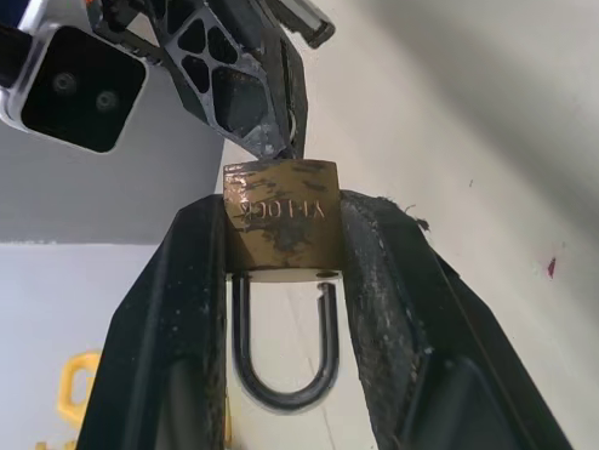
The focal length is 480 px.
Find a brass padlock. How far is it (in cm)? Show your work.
Position in the image: (283, 203)
Edges: (230, 223), (340, 218)
Apparent size = √((340 − 230)² + (223 − 218)²) = 110 px
Real size ≈ 2.1 cm
Depth = focal length × real size / apparent size = 480 × 2.1 / 110 = 9.2 cm
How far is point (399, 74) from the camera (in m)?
0.255
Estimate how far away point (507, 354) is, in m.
0.061
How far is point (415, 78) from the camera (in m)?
0.240
